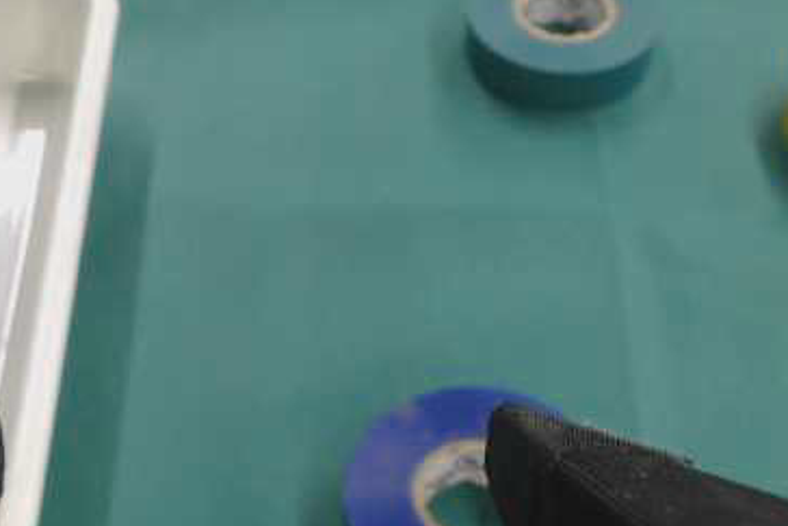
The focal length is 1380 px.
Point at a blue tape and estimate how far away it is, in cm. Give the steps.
Position in the image: (557, 70)
Opposite edges: (470, 31), (654, 31)
Apparent size = 654 - 470 = 184 px
True size ≈ 6.7 cm
Distance from the camera = focal length × true size / apparent size = 1380 × 6.7 / 184 = 50.2 cm
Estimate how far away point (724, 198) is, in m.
0.48
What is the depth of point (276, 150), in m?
0.50
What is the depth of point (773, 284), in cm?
45.2
